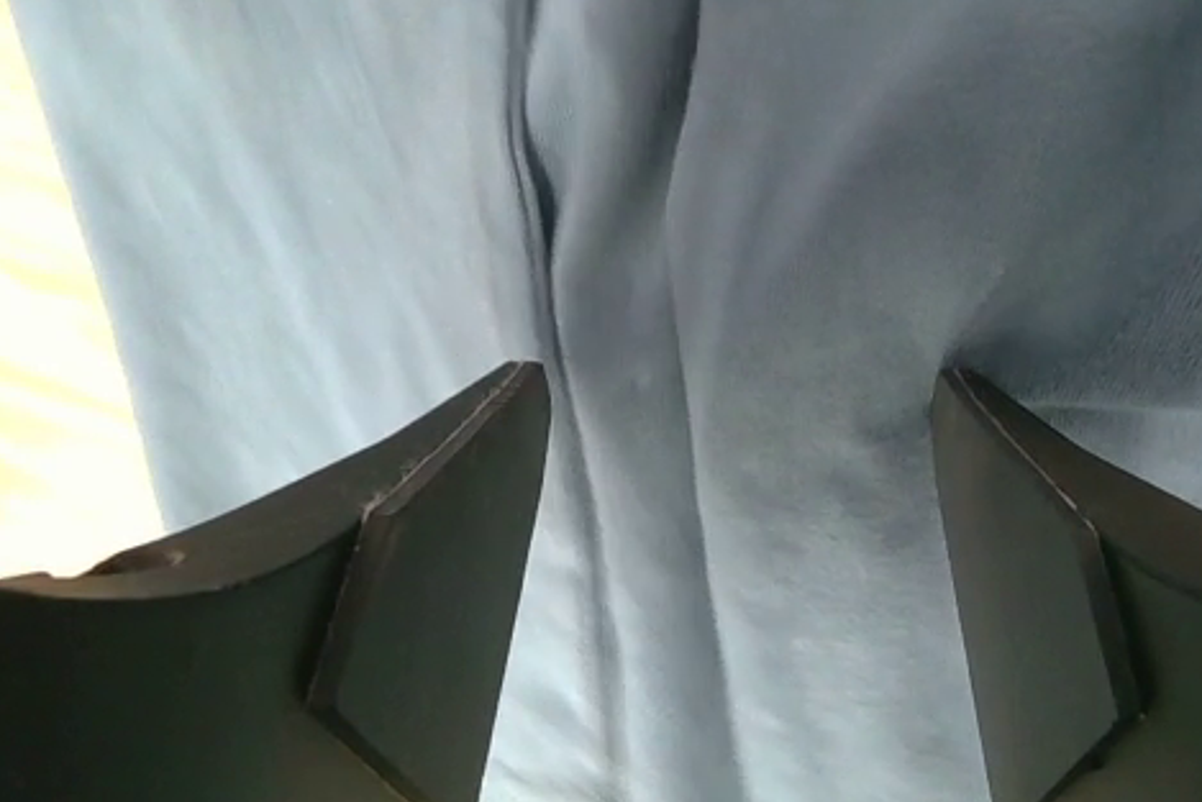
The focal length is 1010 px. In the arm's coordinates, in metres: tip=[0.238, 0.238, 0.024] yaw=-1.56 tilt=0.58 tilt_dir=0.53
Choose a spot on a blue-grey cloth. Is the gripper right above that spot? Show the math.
Blue-grey cloth: pixel (744, 42)
Spot straight below the gripper: (733, 394)
Gap right in the picture ≈ 0.001 m
Gap up in the picture ≈ 0.051 m
Picture right, in the arm's axes = (cos(yaw), sin(yaw)) = (cos(-1.56), sin(-1.56)) = (0.011, -1.000)
Picture up, in the arm's axes = (-sin(yaw), cos(yaw)) = (1.000, 0.011)
Move = gap right × picture right + gap up × picture up = 0.001 × (0.011, -1.000) + 0.051 × (1.000, 0.011) = (0.051, 0.000) m
Goal = tip + move = (0.238, 0.238) + (0.051, 0.000) = (0.289, 0.238) m
Distance to move = √(0.051² + 0.000²) = 0.051 m
Lined up (within 0.02 m)? 0.051 ≥ 0.02, so no
